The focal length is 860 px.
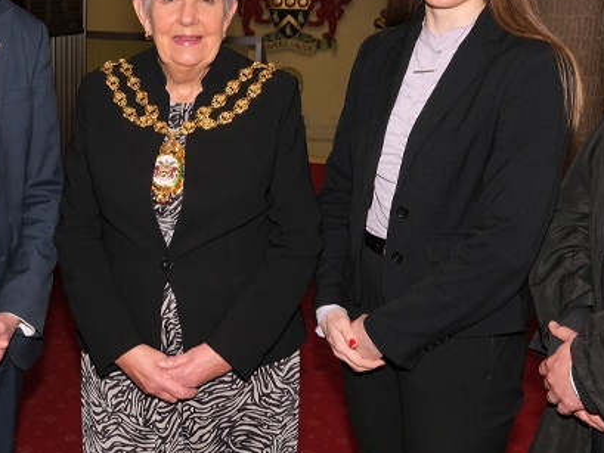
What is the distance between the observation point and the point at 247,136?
2052 mm

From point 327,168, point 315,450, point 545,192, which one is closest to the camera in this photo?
point 545,192

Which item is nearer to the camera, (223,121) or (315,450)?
(223,121)

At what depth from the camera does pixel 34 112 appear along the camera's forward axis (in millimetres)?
2059

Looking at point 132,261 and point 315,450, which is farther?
point 315,450

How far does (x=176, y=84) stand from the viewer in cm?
208

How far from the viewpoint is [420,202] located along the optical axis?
194 centimetres

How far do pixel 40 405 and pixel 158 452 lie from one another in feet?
6.39

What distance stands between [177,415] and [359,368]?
0.46 m

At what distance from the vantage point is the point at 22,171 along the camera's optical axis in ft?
6.67

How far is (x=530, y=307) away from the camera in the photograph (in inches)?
82.2

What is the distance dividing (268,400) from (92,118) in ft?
2.70

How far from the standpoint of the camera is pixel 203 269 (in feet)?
6.67

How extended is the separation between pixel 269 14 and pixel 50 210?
37.7 feet

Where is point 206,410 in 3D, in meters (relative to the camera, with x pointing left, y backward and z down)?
(0.24, -2.09, 0.45)

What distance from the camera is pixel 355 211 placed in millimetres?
2103

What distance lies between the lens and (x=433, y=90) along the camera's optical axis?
1.97 metres

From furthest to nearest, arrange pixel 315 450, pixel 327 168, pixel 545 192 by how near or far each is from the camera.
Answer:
pixel 315 450, pixel 327 168, pixel 545 192

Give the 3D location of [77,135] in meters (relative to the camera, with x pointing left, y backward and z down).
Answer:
(0.56, -2.09, -0.23)

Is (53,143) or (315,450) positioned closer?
(53,143)

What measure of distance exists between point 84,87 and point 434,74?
0.86m

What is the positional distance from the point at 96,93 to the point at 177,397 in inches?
30.3

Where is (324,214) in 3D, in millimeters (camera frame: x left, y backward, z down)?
(-54, -2276, -32)
